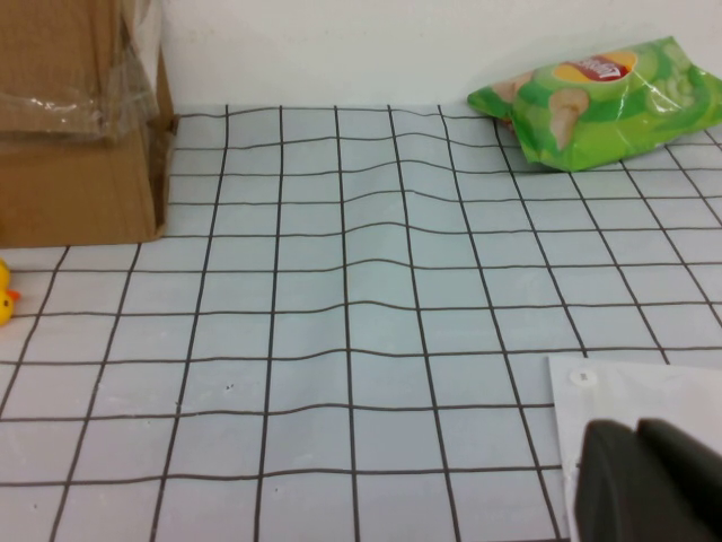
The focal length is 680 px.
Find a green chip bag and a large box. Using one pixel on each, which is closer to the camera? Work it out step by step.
Green chip bag: pixel (592, 112), depth ≈ 57.1 cm
Large box: pixel (84, 172), depth ≈ 45.3 cm
Compare the depths: 45.3 < 57.1
Answer: large box
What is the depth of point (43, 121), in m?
0.411
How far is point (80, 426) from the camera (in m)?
0.393
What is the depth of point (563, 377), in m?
0.433
